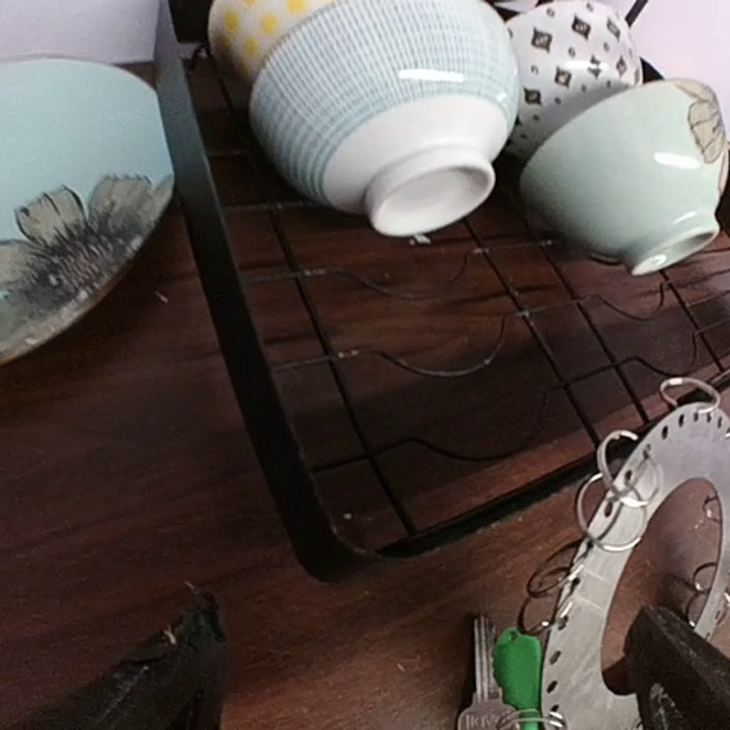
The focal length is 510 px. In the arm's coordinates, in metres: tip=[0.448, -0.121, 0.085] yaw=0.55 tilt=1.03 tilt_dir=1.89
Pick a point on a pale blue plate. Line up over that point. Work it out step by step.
Pale blue plate: at (49, 171)
Where the gripper would land: (352, 648)
Gap right in the image ≈ -0.163 m
Gap up in the image ≈ 0.166 m
Image right, in the arm's axes = (cos(yaw), sin(yaw)) = (cos(0.55), sin(0.55)) = (0.853, 0.523)
Image up, in the arm's axes = (-sin(yaw), cos(yaw)) = (-0.523, 0.853)
Move = gap right · image right + gap up · image up = -0.163 · (0.853, 0.523) + 0.166 · (-0.523, 0.853) = (-0.226, 0.056) m
Goal = tip + move = (0.448, -0.121) + (-0.226, 0.056) = (0.222, -0.065) m
Distance to move = √((-0.226)² + 0.056²) = 0.233 m
Lined up before moving (within 0.02 m)? 0.233 ≥ 0.02, so no
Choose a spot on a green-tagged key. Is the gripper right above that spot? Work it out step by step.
Green-tagged key: at (519, 650)
Where the gripper would land: (352, 648)
Gap right in the image ≈ 0.054 m
Gap up in the image ≈ 0.000 m
Image right, in the arm's axes = (cos(yaw), sin(yaw)) = (cos(0.55), sin(0.55)) = (0.853, 0.523)
Image up, in the arm's axes = (-sin(yaw), cos(yaw)) = (-0.523, 0.853)
Move = gap right · image right + gap up · image up = 0.054 · (0.853, 0.523) + 0.000 · (-0.523, 0.853) = (0.046, 0.028) m
Goal = tip + move = (0.448, -0.121) + (0.046, 0.028) = (0.494, -0.093) m
Distance to move = √(0.046² + 0.028²) = 0.054 m
Lined up (within 0.02 m)? 0.054 ≥ 0.02, so no
